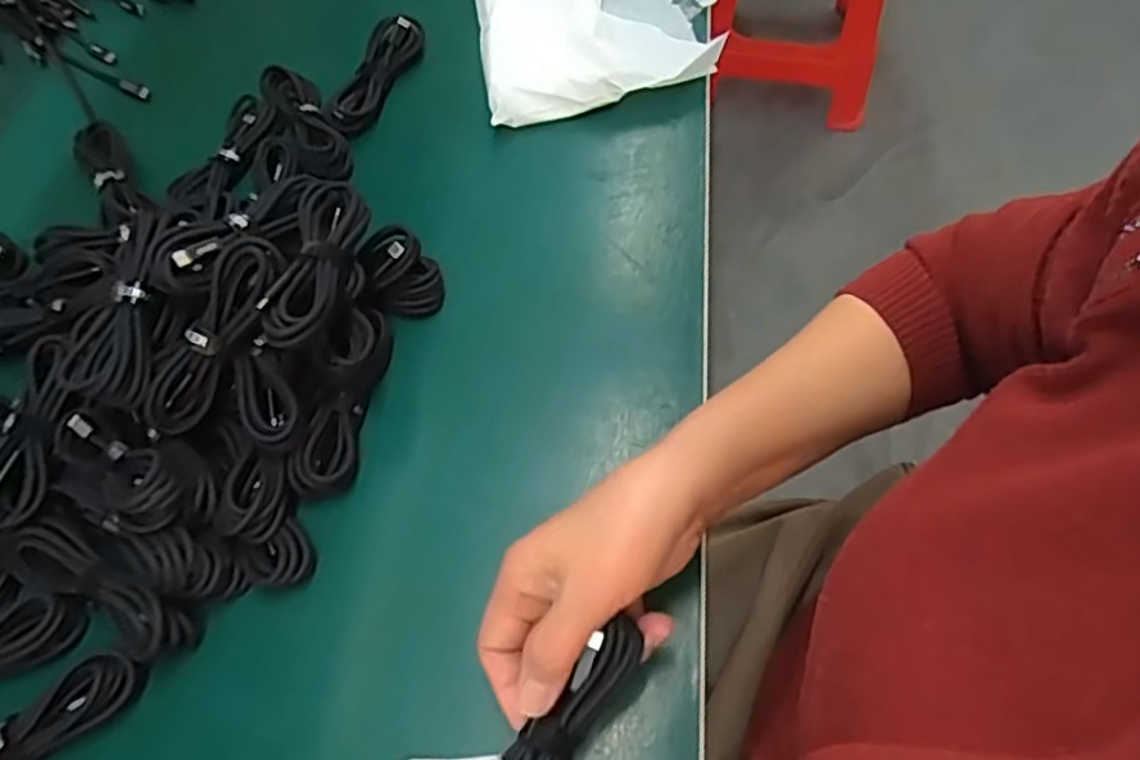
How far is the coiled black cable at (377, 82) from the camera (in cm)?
55.2
